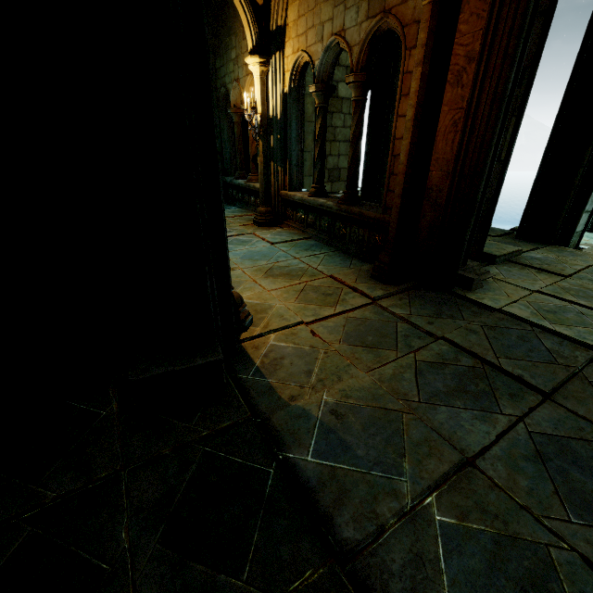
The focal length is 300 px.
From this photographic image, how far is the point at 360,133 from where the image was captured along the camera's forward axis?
471 cm

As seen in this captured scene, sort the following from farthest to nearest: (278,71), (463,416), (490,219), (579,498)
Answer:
(278,71) > (490,219) > (463,416) > (579,498)

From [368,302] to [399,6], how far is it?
11.7ft

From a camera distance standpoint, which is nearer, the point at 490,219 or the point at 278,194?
the point at 490,219

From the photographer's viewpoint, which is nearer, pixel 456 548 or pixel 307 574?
pixel 307 574

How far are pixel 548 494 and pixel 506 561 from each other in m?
0.50

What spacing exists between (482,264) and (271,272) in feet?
10.7

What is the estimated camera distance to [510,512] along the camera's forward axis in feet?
5.00

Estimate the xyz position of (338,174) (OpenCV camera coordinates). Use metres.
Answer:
(1.76, -5.09, 12.40)

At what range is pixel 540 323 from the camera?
308 centimetres

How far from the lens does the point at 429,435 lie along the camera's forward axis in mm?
1885

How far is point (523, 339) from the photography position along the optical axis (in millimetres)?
2854

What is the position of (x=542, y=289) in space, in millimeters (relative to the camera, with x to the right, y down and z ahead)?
(3137, -89, 3781)

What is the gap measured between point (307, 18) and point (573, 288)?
226 inches

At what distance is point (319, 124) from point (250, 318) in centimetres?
417

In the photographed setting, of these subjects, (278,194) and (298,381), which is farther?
(278,194)

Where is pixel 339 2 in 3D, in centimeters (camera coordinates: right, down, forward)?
(62, -424, 427)

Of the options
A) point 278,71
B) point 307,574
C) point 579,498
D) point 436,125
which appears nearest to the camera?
point 307,574

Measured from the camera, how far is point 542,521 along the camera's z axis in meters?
1.49

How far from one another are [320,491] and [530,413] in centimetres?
163

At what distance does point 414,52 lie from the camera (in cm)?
351

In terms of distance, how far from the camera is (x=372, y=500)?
5.02 feet

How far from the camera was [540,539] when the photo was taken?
1.42 meters
